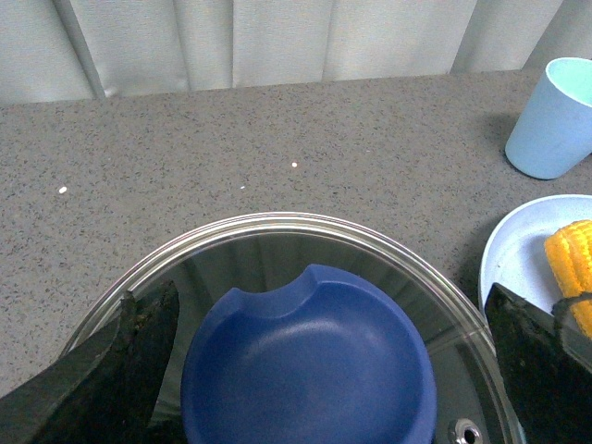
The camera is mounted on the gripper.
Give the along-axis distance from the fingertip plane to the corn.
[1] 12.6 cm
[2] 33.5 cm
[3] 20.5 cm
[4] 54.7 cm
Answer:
1
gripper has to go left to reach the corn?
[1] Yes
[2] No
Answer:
2
